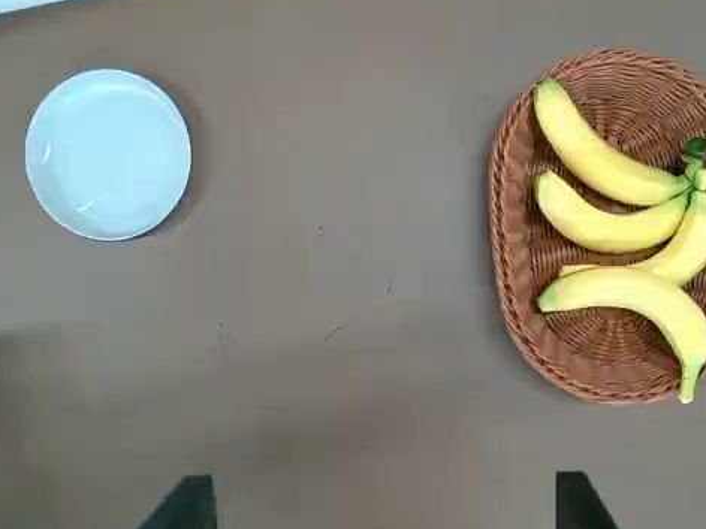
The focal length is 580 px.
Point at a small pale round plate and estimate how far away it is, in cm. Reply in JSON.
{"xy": [108, 153], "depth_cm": 64.5}
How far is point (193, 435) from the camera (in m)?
0.655
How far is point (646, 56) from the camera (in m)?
0.565
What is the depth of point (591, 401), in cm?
58.1
